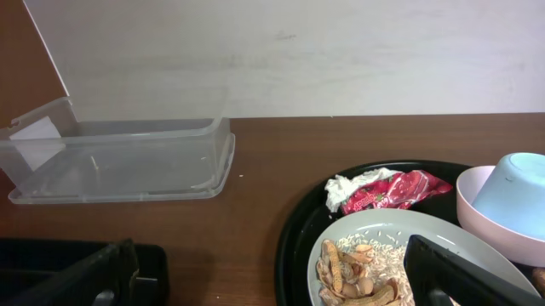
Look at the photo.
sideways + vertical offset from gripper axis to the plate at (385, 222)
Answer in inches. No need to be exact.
right 5 inches / down 5 inches
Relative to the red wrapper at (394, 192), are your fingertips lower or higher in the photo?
lower
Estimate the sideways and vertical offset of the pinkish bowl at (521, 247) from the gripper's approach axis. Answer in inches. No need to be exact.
right 9 inches / down 5 inches
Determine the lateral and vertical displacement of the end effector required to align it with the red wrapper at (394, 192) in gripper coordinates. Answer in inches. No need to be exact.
right 6 inches / down 5 inches
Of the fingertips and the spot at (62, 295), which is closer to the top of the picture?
the fingertips
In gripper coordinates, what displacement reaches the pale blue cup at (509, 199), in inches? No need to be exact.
right 9 inches / down 3 inches / forward 6 inches
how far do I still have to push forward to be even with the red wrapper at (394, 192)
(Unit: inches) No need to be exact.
8 inches
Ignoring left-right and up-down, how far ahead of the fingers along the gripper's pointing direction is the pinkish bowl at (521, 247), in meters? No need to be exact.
0.12 meters
